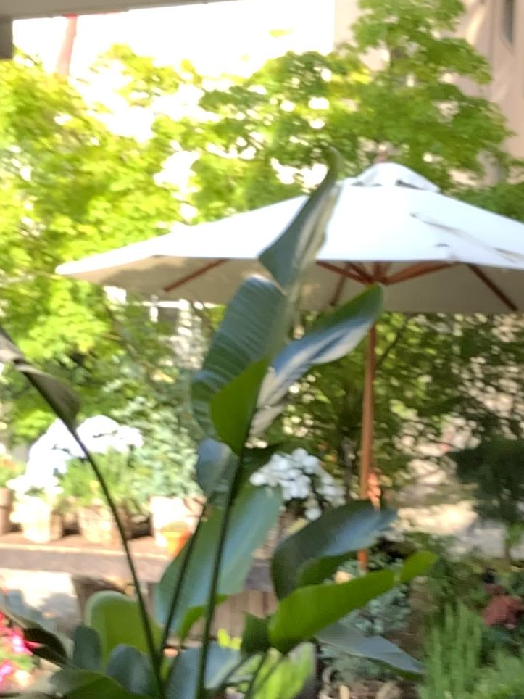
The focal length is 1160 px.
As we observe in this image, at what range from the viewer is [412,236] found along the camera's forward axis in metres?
3.67

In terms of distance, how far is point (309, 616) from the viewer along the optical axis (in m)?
2.07

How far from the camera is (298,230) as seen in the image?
2.33m

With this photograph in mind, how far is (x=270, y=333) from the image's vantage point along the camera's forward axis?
2.44 m

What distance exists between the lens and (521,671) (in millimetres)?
2123
